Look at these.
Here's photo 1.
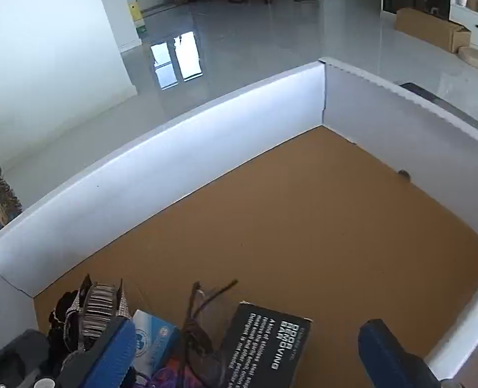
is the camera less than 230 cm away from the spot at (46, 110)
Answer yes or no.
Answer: Yes
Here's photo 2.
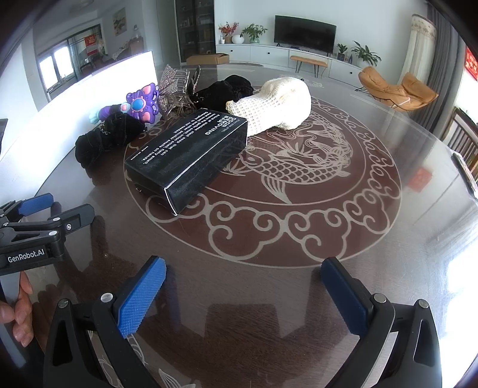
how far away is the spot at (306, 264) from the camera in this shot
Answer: 11.5 cm
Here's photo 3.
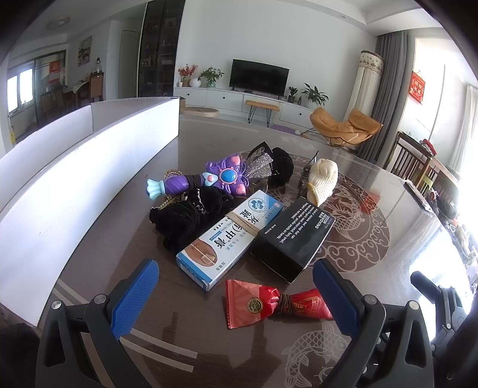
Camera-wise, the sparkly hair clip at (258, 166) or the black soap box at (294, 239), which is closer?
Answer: The black soap box
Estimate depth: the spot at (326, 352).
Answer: 14.8 cm
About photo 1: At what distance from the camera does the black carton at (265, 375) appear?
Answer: 18.3 cm
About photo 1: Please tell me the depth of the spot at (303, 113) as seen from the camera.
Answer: 38.0 cm
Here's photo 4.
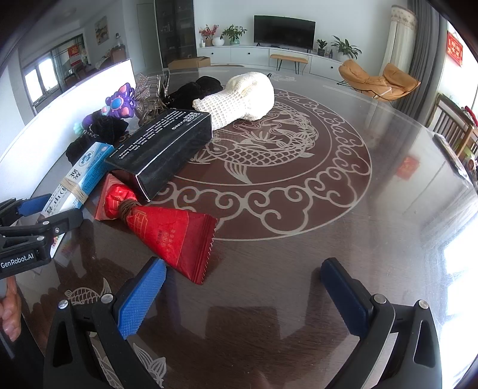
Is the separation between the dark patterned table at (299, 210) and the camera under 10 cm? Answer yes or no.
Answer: No
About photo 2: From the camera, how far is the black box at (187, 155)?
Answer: 13.4 cm
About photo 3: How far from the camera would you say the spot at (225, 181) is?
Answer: 28.0 cm
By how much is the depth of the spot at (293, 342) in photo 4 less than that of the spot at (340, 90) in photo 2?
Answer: 26.4 cm
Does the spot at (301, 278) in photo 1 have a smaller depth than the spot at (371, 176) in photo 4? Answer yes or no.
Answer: No
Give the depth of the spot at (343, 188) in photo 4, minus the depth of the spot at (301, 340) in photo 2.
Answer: 7.0 cm
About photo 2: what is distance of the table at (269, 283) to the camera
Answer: 10.8 cm
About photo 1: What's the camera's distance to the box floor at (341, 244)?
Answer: 28.2 cm
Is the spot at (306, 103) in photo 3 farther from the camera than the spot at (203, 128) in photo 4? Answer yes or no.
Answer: Yes
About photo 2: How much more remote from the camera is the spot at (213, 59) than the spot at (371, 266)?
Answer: 191.8 cm
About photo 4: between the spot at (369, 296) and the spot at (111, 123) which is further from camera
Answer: The spot at (111, 123)
